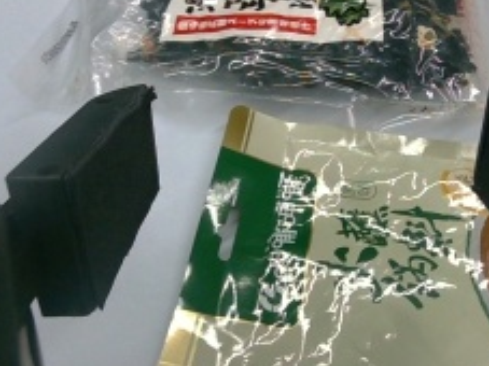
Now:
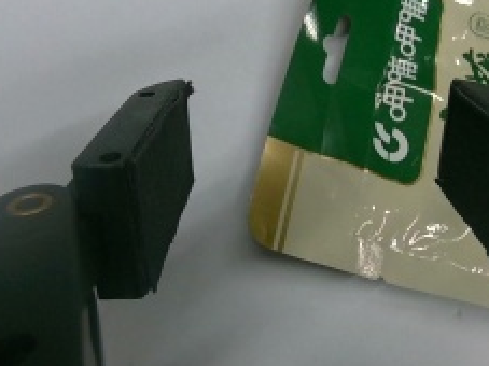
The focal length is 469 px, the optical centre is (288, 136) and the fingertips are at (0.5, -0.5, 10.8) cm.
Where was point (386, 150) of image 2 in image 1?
[270, 304]
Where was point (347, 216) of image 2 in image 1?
[238, 362]
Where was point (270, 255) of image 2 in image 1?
out of view
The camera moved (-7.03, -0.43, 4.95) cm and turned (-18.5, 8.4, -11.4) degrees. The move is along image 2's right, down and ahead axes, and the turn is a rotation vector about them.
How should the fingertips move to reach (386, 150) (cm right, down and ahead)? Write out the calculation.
Match in image 1: (270, 304)
Lens distortion: small
Corrected for the turn = (270, 304) rotated by (18.5, -8.4, 11.4) degrees = (186, 135)
Disparity in x = 186 - 386 = -200 px
Pixels from centre = 186 - 288 = -102 px
Depth = (focal length · move right - pixels from centre · move ahead) / disparity = (469 · (-7.03) - (-102) · 4.95) / (-200) = (-3297.07 - (-504.9)) / (-200) = -2792.17 / (-200) = 14.0 cm
Right of the camera = (x - centre x) · depth / focal length = (386 - 288) · 14.0 / 469 = 2.9 cm
Down from the camera = (y - centre y) · depth / focal length = (150 - 136) · 14.0 / 469 = 0.4 cm
Offset = (right, down, depth) - fingertips = (2.9, 0.4, 14.0) - (0.5, -0.5, 10.8) = (2.4, 0.9, 3.2) cm
Is that point where the fingertips would close? no
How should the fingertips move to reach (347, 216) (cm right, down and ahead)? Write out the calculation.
Match in image 1: (238, 362)
Lens distortion: small
Corrected for the turn = (238, 362) rotated by (18.5, -8.4, 11.4) degrees = (147, 181)
Disparity in x = 147 - 347 = -200 px
Pixels from centre = 147 - 288 = -141 px
Depth = (focal length · move right - pixels from centre · move ahead) / disparity = (469 · (-7.03) - (-141) · 4.95) / (-200) = (-3297.07 - (-697.95)) / (-200) = -2599.12 / (-200) = 13.0 cm
Right of the camera = (x - centre x) · depth / focal length = (347 - 288) · 13.0 / 469 = 1.6 cm
Down from the camera = (y - centre y) · depth / focal length = (216 - 136) · 13.0 / 469 = 2.2 cm
Offset = (right, down, depth) - fingertips = (1.6, 2.2, 13.0) - (0.5, -0.5, 10.8) = (1.1, 2.7, 2.2) cm
Is that point where the fingertips would close? no
